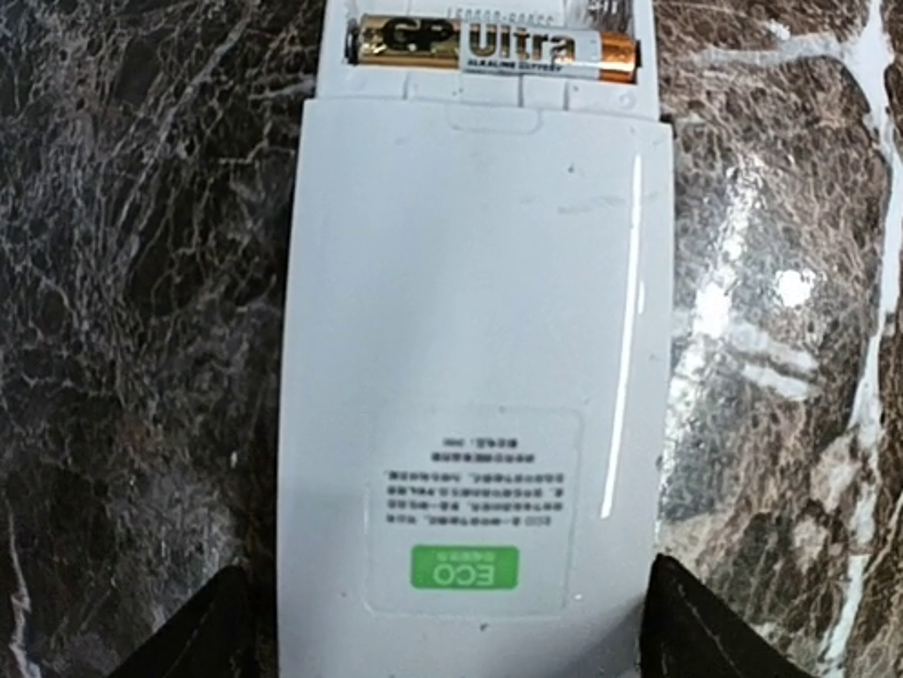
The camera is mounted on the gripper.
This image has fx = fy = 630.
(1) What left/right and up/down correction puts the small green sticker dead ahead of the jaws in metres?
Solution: 0.002 meters right / 0.016 meters up
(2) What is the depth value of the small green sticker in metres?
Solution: 0.080 meters
